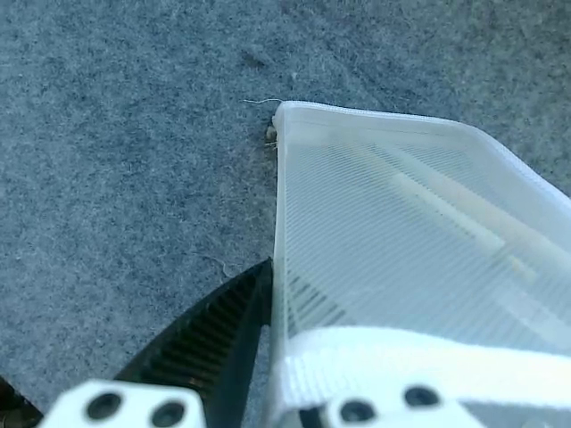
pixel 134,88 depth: 267mm
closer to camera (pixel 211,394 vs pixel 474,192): pixel 211,394
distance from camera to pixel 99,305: 262mm
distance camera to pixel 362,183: 239mm
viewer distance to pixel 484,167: 255mm
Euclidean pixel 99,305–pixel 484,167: 262mm
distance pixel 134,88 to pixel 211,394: 237mm
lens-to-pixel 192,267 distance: 264mm
